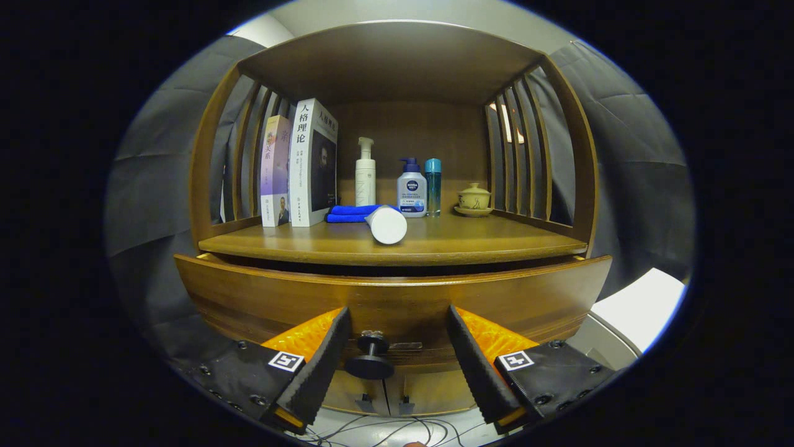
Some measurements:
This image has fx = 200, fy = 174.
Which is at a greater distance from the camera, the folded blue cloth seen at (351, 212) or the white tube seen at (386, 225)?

folded blue cloth

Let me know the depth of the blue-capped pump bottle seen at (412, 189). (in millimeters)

395

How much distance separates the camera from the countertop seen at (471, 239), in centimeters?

22.4

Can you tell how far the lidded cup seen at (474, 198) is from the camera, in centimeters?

40.4

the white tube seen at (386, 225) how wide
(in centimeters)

3.8

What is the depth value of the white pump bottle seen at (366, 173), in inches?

15.7

